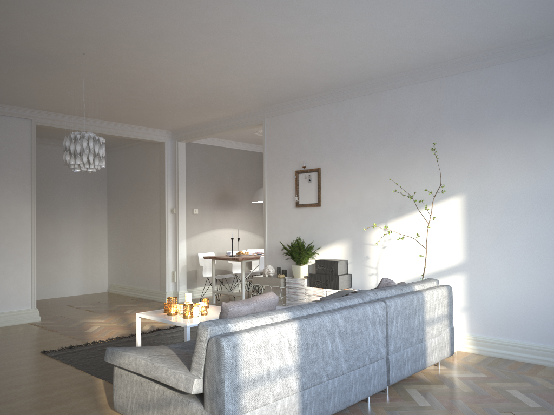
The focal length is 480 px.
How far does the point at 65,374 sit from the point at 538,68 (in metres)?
4.80

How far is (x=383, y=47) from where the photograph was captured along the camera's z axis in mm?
4236

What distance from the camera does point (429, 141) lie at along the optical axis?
15.9ft

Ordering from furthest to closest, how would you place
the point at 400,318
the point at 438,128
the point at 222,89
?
the point at 222,89 > the point at 438,128 > the point at 400,318

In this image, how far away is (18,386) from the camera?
147 inches

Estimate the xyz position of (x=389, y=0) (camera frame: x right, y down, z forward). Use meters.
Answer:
(0.79, -1.50, 3.35)

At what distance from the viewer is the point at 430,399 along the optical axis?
3323 millimetres

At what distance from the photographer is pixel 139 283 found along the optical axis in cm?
838

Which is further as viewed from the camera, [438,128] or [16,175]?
[16,175]

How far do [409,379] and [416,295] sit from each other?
682mm

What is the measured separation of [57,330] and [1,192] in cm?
191

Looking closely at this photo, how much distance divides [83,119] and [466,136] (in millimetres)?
5077

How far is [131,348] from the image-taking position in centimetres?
287

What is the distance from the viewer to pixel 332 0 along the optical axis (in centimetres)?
335

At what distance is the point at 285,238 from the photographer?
6180 mm

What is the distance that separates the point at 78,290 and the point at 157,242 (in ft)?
6.56

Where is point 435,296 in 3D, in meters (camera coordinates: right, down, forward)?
(1.27, 0.66, 3.86)

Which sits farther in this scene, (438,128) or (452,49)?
(438,128)

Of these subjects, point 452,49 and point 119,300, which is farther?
point 119,300

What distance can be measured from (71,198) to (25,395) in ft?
18.9

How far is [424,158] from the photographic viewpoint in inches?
192

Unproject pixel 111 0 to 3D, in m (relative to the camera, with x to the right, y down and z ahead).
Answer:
(-1.14, -1.48, 3.31)

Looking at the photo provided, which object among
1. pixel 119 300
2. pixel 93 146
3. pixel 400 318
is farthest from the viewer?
pixel 119 300
